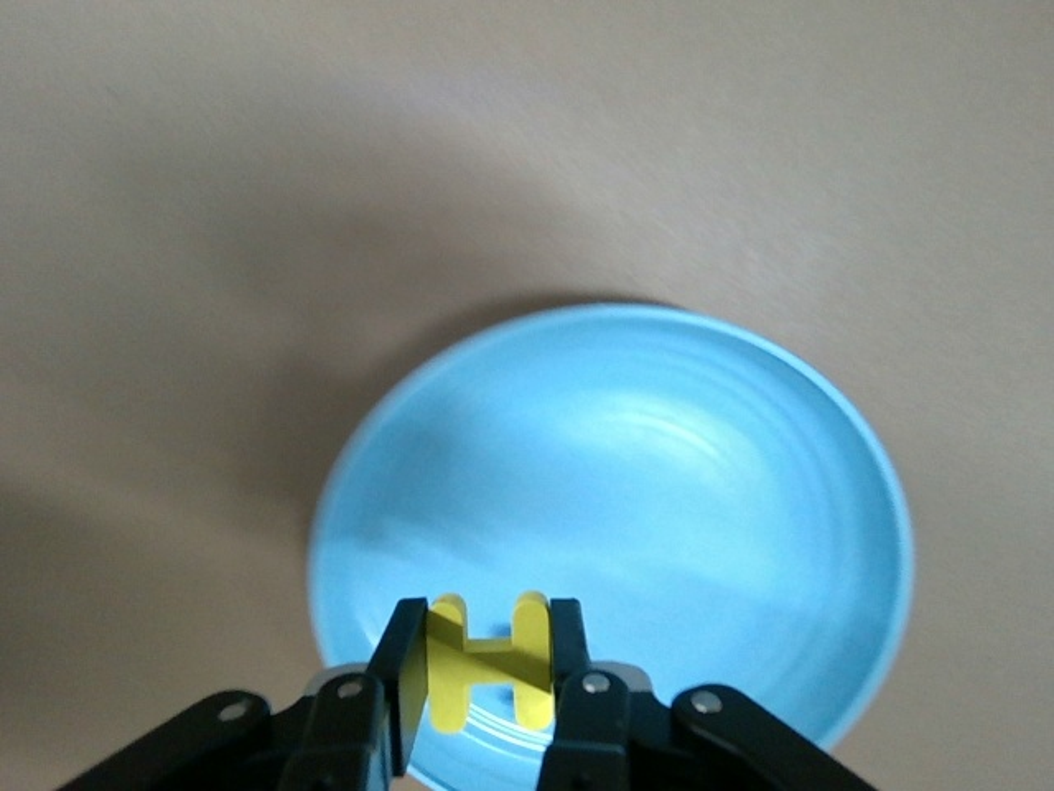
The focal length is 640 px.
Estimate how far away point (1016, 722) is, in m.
0.251
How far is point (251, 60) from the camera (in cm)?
18.8
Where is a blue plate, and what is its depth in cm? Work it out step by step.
Location: (643, 462)
Opposite edges: (339, 459), (911, 554)
Span in the image = sqrt((911 - 339)^2 + (554 - 459)^2) = 580 px
Actual span: about 18.4 cm
Distance from the camera = focal length * actual span / span in the image = 640 * 18.4 / 580 = 20.3 cm
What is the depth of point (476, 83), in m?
0.190
